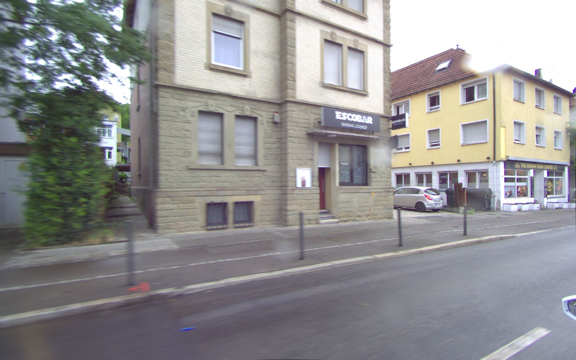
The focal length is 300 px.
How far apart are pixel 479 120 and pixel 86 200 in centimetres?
2286

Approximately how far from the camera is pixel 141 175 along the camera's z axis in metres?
13.6

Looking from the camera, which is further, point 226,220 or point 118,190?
point 118,190

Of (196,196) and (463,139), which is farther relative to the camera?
(463,139)

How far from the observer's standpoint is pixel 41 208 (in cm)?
725

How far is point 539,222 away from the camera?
504 inches

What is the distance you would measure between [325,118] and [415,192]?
9.06m

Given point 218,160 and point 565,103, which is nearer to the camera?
point 218,160

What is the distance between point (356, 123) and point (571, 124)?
83.5 ft

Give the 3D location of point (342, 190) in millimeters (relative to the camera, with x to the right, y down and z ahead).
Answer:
(2167, 327, 12254)

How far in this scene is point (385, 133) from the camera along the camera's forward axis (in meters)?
13.7

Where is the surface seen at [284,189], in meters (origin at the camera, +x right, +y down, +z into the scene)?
(-0.21, 0.26, 10.91)

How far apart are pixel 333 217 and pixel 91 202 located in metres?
8.25

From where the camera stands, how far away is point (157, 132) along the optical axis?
9.09 meters

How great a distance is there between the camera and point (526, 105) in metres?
21.6

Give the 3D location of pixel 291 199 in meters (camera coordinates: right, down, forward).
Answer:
(0.05, 0.61, 10.95)

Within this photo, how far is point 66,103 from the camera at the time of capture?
754cm

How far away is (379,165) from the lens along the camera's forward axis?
1355cm

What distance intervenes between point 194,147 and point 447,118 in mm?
19759

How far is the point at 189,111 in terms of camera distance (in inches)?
376

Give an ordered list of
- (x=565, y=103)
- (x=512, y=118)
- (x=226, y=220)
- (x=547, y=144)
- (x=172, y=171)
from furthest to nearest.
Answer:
1. (x=565, y=103)
2. (x=547, y=144)
3. (x=512, y=118)
4. (x=226, y=220)
5. (x=172, y=171)

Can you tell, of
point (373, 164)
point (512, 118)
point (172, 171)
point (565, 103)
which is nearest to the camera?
point (172, 171)

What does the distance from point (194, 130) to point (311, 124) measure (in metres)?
4.40
